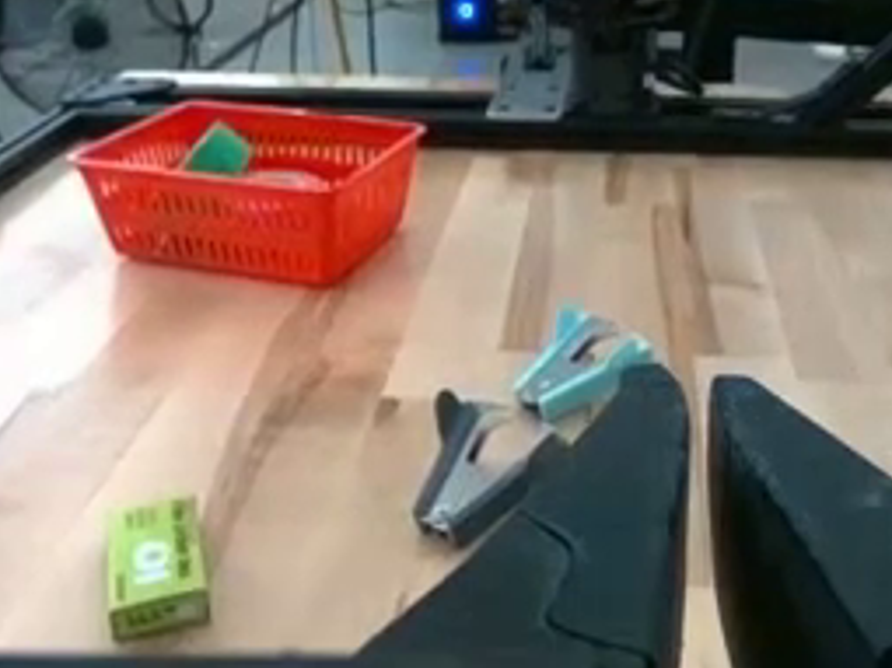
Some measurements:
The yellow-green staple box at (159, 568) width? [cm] ~3.0 centimetres
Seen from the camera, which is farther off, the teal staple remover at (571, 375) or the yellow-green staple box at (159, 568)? the teal staple remover
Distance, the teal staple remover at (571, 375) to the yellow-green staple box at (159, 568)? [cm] ~18.2 centimetres
